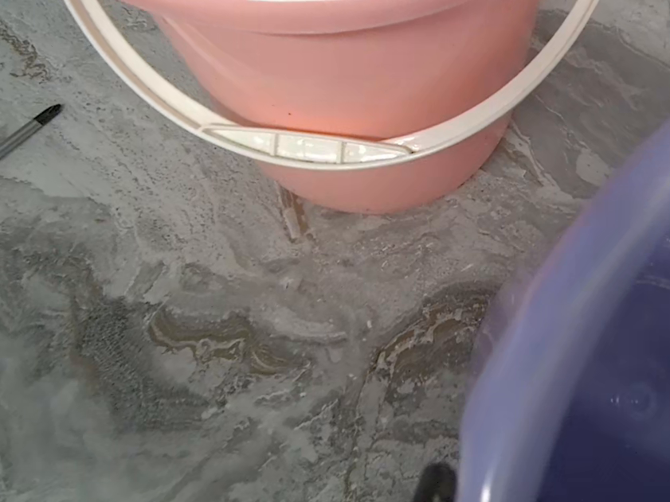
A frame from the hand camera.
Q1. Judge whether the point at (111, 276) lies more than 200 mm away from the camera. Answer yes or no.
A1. yes

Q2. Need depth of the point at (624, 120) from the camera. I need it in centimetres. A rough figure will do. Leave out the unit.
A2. 30

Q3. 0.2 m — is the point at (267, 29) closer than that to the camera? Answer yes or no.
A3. yes

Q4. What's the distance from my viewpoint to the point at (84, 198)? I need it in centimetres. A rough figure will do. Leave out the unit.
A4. 36

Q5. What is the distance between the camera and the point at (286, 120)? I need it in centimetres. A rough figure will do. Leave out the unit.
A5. 21

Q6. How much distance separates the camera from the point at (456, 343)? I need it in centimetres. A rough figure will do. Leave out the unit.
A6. 28

